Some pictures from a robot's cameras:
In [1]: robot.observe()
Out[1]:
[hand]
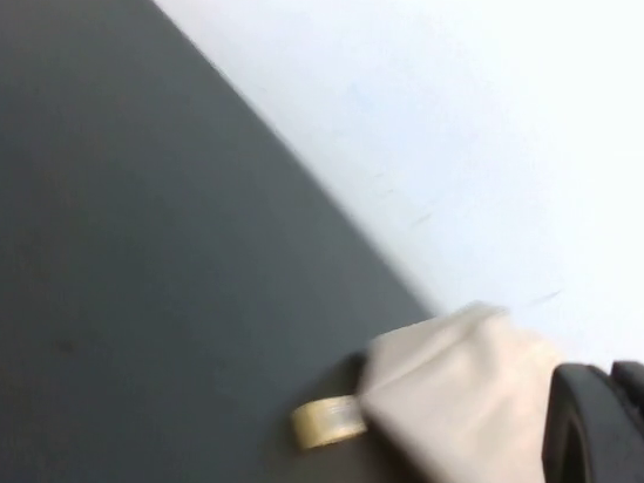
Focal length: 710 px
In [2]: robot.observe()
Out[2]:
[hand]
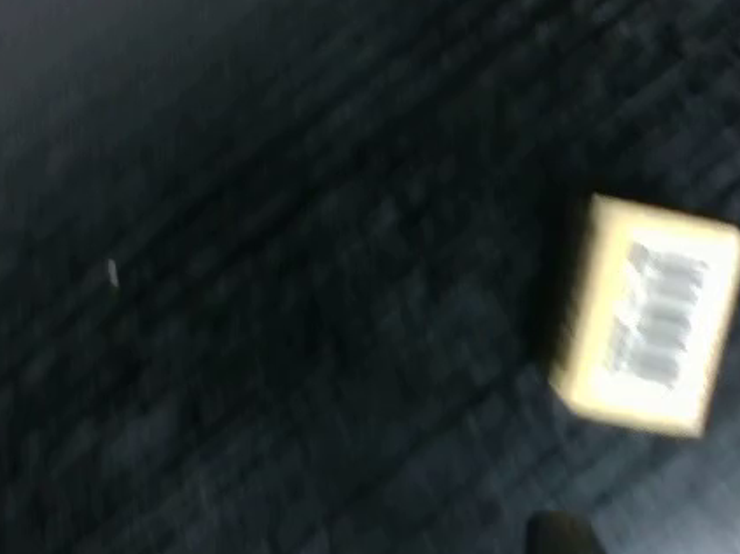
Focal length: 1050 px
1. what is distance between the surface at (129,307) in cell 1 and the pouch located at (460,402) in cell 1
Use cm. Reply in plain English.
Just about 23.0 centimeters.
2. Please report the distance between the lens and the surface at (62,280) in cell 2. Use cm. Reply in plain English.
Estimated at 18.1 centimeters.
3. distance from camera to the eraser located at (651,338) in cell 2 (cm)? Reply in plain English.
The depth is 16.8 centimeters.
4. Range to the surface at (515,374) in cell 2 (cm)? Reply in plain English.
18.1 centimeters.
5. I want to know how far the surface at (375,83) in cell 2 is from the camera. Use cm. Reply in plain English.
Maybe 17.7 centimeters.
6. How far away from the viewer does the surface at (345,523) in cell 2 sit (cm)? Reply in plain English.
I'd say 18.4 centimeters.
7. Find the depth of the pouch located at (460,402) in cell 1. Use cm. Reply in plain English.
It's roughly 45.6 centimeters from the lens.
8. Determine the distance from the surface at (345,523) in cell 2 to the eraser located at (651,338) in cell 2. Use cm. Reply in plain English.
6.2 centimeters
